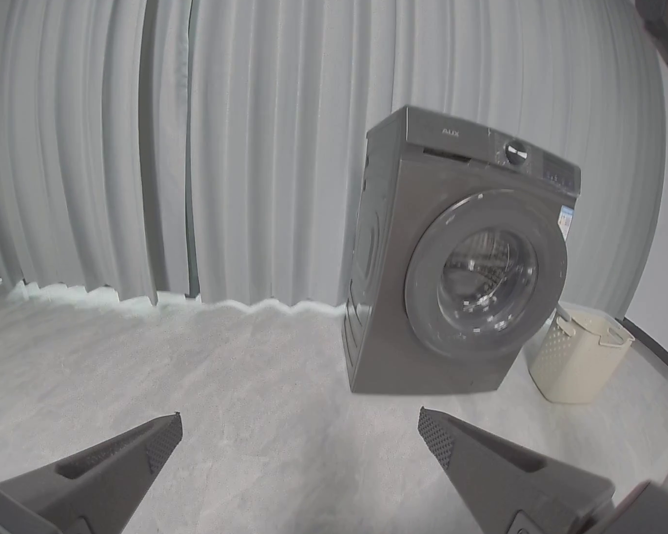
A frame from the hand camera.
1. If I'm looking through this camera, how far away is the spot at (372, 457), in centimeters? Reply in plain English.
58.9 centimetres or so.
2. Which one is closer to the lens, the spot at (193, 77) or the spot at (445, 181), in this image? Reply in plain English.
The spot at (445, 181) is nearer.
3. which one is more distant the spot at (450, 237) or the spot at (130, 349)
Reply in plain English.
That would be the spot at (130, 349).
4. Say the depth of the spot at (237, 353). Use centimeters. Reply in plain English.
Estimated at 91.2 centimetres.
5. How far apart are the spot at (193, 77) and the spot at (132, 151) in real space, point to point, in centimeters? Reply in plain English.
Around 39.1 centimetres, point to point.
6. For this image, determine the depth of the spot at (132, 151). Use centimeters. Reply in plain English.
76.5 centimetres.
